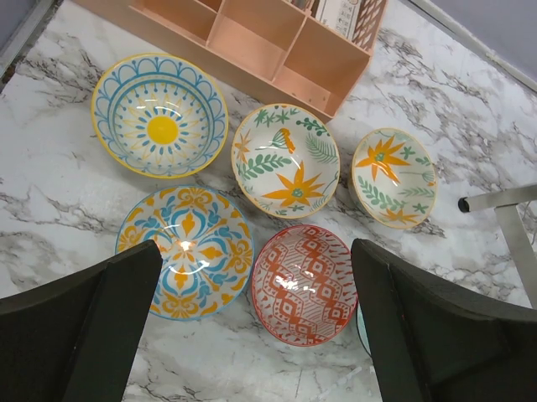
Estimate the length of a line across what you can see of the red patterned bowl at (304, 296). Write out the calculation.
Physical span ≈ 11.6 cm
Opposite edges: (292, 227), (313, 345)
Span in pixels = √((313 − 292)² + (345 − 227)²) = 120 px
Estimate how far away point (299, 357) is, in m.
0.370
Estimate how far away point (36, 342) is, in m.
0.071
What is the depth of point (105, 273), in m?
0.102
